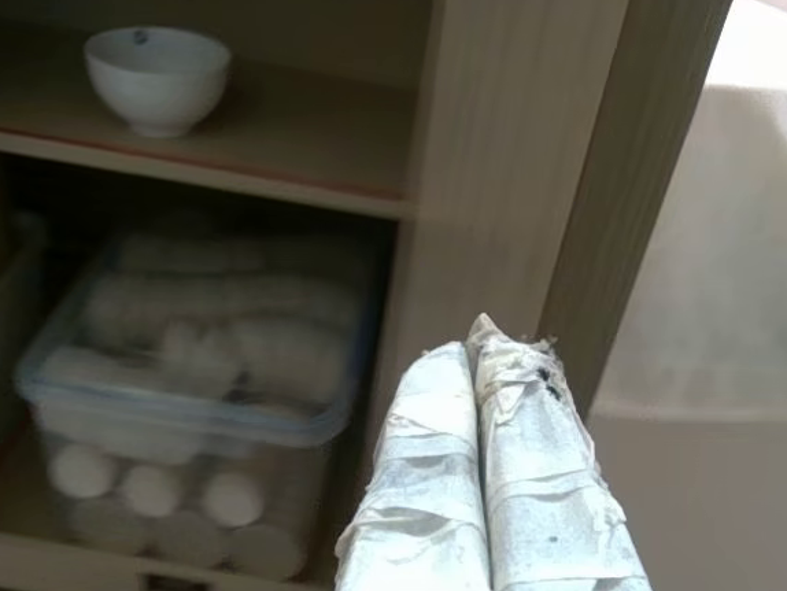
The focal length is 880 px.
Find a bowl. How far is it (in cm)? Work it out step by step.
Pixel: (156, 99)
Endpoints: (89, 78), (224, 87)
Size in the image = √((224 − 89)² + (87 − 78)²) = 135 px
Physical size ≈ 10.7 cm
Depth = focal length × physical size / size in the image = 880 × 10.7 / 135 = 69.7 cm
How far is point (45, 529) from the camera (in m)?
0.933
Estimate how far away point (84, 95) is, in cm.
78.7
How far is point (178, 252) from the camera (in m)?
1.000
